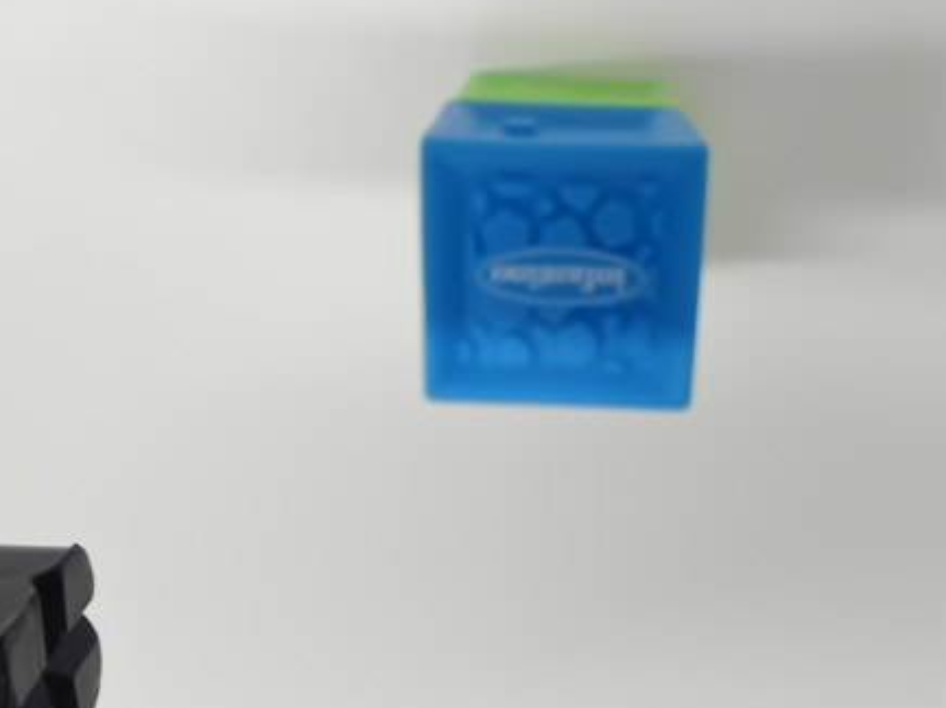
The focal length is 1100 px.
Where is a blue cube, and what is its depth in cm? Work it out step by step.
Position in the image: (562, 182)
Edges: (425, 235), (700, 245)
Size in the image = √((700 − 425)² + (245 − 235)²) = 275 px
Actual size ≈ 5.2 cm
Depth = focal length × actual size / size in the image = 1100 × 5.2 / 275 = 20.8 cm
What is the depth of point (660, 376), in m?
0.22
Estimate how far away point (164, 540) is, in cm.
34.6
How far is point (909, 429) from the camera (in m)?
0.33
